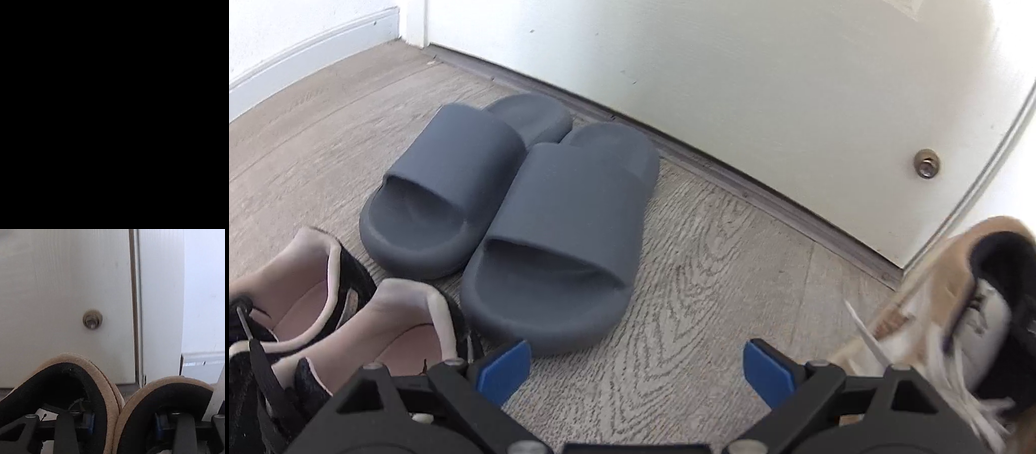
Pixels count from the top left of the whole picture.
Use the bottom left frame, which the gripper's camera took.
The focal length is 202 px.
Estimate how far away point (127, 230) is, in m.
0.24
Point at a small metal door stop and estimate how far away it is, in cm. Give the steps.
Pixel: (93, 319)
Edge pixels: (82, 319), (102, 319)
Size in pixels = 102 − 82 = 20 px
Physical size ≈ 3.1 cm
Depth = focal length × physical size ÷ size in pixels = 202 × 3.1 ÷ 20 = 31.3 cm
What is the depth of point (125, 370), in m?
0.35
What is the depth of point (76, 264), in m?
0.26
